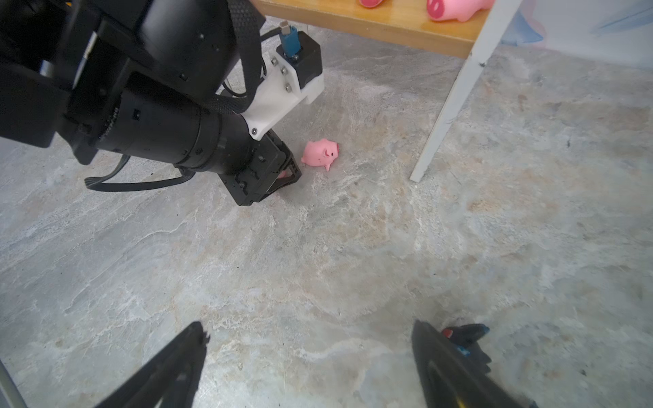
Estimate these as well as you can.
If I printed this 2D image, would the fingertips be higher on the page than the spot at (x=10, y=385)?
yes
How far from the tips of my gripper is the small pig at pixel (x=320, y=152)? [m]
0.227 m
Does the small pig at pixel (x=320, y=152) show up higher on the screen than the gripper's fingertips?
yes
